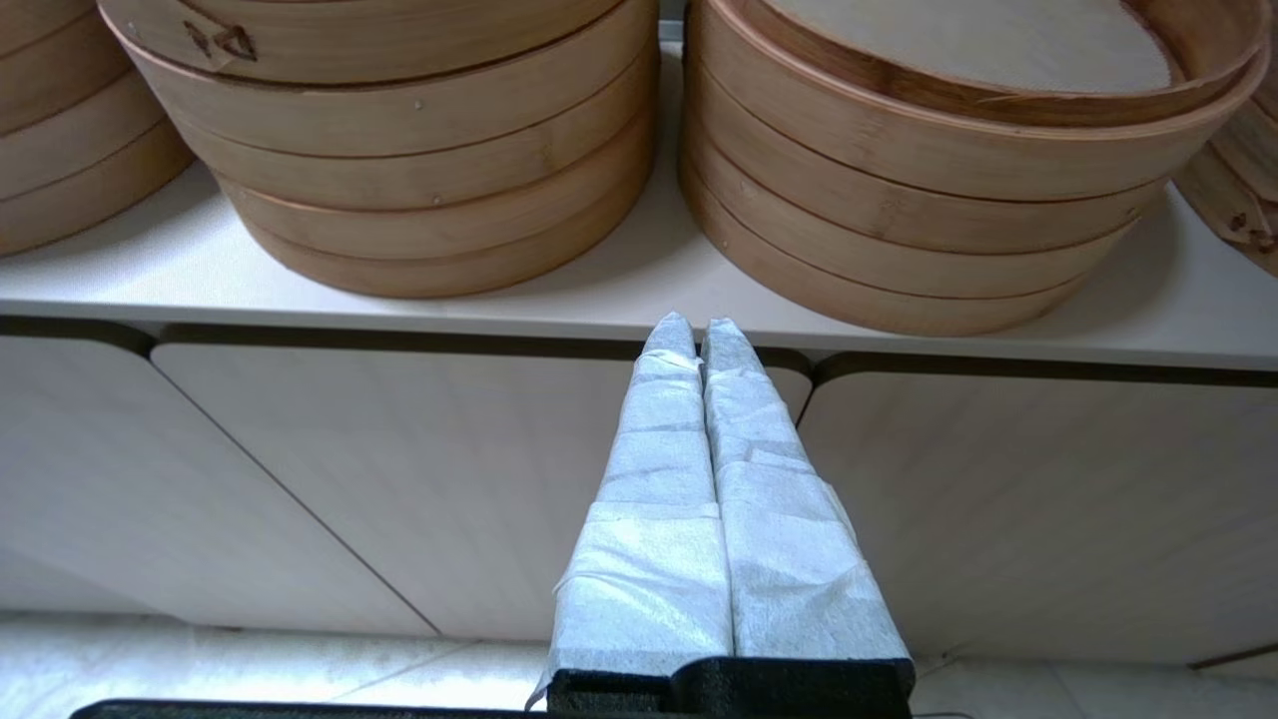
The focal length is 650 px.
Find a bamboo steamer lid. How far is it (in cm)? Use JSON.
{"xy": [339, 41], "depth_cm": 25.3}
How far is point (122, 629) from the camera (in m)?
1.223
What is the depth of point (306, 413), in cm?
47.3
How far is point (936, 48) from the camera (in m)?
0.334
